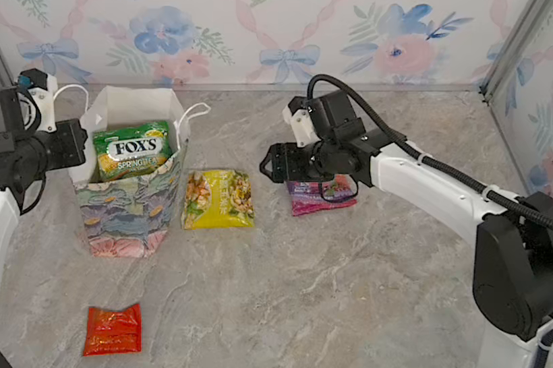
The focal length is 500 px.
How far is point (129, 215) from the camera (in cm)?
84.7
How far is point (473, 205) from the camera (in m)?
0.54
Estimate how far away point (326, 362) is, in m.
0.84
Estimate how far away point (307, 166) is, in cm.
82.1
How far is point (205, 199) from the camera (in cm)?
100.2
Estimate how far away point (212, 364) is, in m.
0.83
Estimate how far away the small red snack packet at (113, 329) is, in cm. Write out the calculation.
Edges: (85, 330), (141, 328)
Physical size: about 9.5 cm
Size in the image = sqrt((141 - 85)^2 + (330 - 328)^2) = 56 px
Distance from the camera = focal length * physical size / size in the image = 500 * 9.5 / 56 = 84.8 cm
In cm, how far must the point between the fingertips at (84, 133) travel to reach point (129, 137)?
8.2
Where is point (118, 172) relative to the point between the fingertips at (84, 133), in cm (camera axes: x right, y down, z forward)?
4.9, 6.5, 2.7
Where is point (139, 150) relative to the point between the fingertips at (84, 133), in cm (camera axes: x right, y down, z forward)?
8.1, 3.0, 4.8
